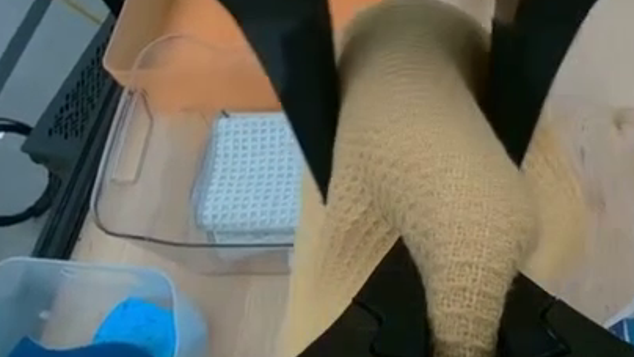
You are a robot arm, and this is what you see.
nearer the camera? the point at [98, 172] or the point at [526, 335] the point at [526, 335]
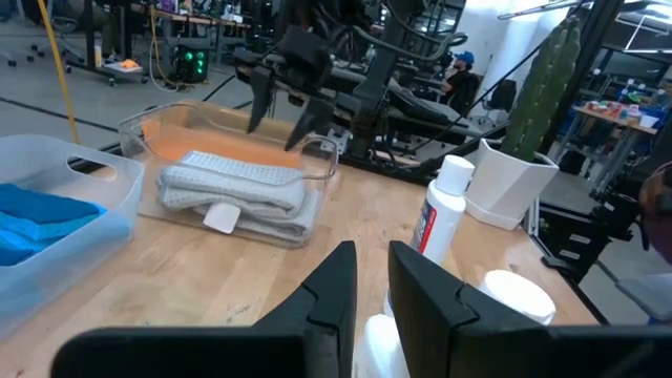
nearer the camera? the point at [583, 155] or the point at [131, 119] the point at [131, 119]
